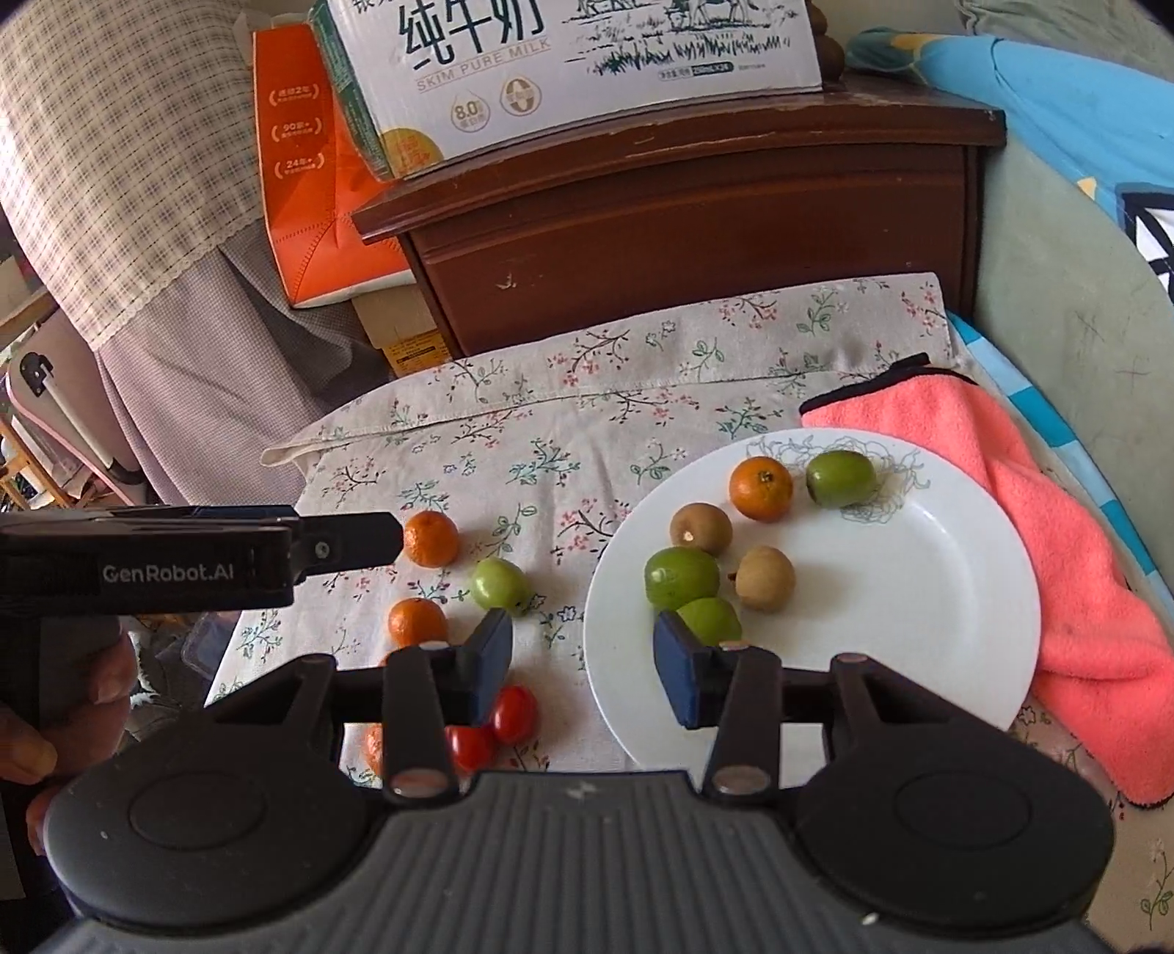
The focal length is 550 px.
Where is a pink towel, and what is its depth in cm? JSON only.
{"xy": [1028, 514], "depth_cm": 19.0}
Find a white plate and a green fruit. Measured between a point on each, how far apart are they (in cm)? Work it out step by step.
White plate: pixel (954, 588), depth ≈ 19.4 cm
Green fruit: pixel (500, 584), depth ≈ 26.1 cm
Offset across the image ≈ 20.1 cm
Depth offset = 26.1 − 19.4 = 6.7 cm
Total distance = √(offset across the image² + depth offset²) = √(20.1² + 6.7²) = 21.2 cm
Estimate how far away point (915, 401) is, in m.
0.252
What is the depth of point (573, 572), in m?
0.281
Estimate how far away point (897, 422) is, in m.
0.257
